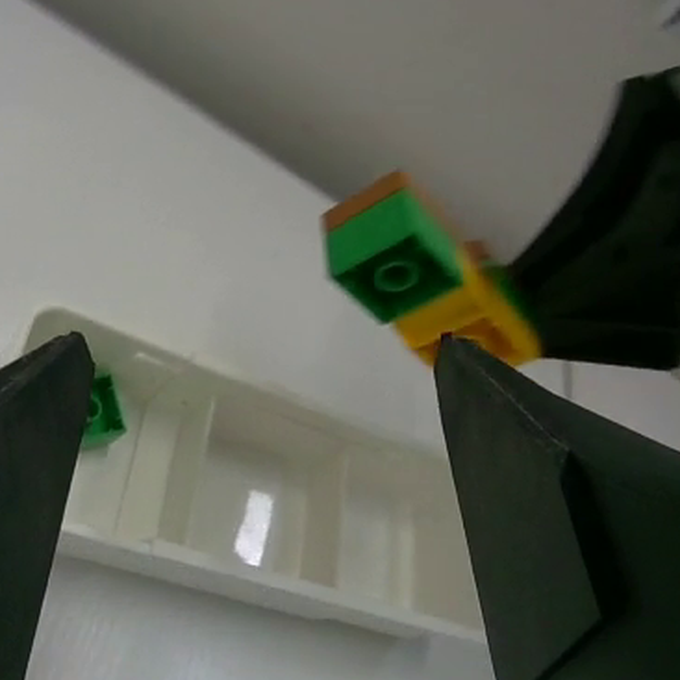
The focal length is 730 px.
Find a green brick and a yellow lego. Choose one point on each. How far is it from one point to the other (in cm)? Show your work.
Green brick: at (393, 260), depth ≈ 22.2 cm
Yellow lego: at (473, 312), depth ≈ 24.2 cm
Gap in the image plane ≈ 3.4 cm
Depth gap = 24.2 - 22.2 = 2.0 cm
Total distance = √(gap in the image plane² + depth gap²) = √(3.4² + 2.0²) = 3.9 cm
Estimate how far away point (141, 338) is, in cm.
35.3
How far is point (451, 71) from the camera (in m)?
0.534
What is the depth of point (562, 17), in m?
0.488
